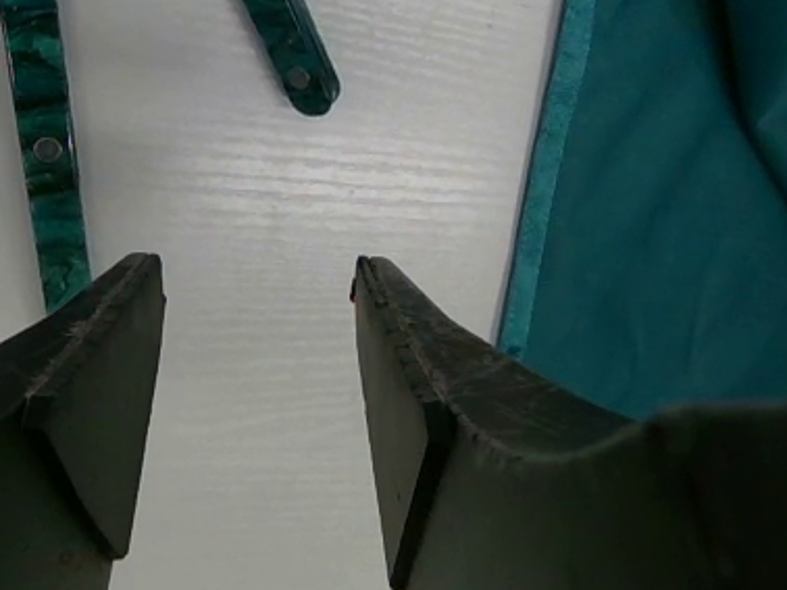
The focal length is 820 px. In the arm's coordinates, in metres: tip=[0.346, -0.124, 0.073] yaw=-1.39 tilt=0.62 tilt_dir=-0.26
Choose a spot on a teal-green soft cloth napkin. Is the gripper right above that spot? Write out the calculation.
Teal-green soft cloth napkin: at (733, 226)
Going straight down, the gripper lands at: (192, 165)
Error right in the image: about 0.181 m
Error up in the image: about -0.040 m
Image right, in the arm's axes = (cos(yaw), sin(yaw)) = (cos(-1.39), sin(-1.39)) = (0.180, -0.984)
Image up, in the arm's axes = (-sin(yaw), cos(yaw)) = (0.984, 0.180)
Move = error right * image right + error up * image up = 0.181 * (0.180, -0.984) + (-0.040) * (0.984, 0.180) = (-0.007, -0.185) m
Goal = tip + move = (0.346, -0.124) + (-0.007, -0.185) = (0.339, -0.309) m
Length of the move = sqrt((-0.007)^2 + (-0.185)^2) = 0.185 m
Lined up (within 0.02 m)? 0.185 >= 0.02, so no
